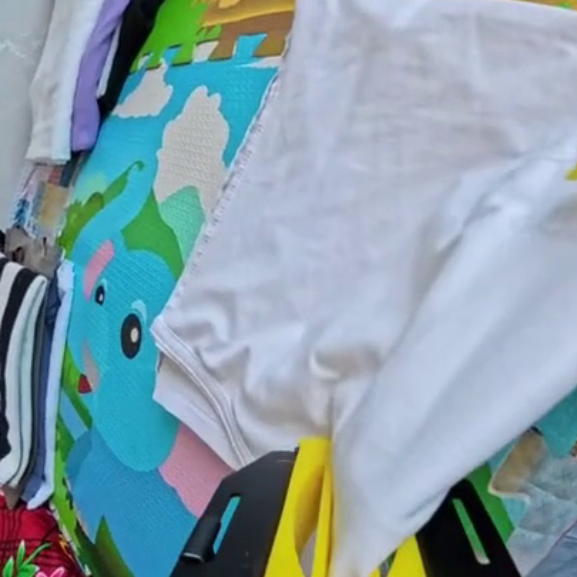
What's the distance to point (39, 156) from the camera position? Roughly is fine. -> 62 cm
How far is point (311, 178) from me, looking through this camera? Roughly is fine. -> 31 cm
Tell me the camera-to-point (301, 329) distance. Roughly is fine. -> 29 cm
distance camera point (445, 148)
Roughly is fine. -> 24 cm
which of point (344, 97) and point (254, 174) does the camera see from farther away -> point (254, 174)
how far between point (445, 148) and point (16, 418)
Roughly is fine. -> 67 cm
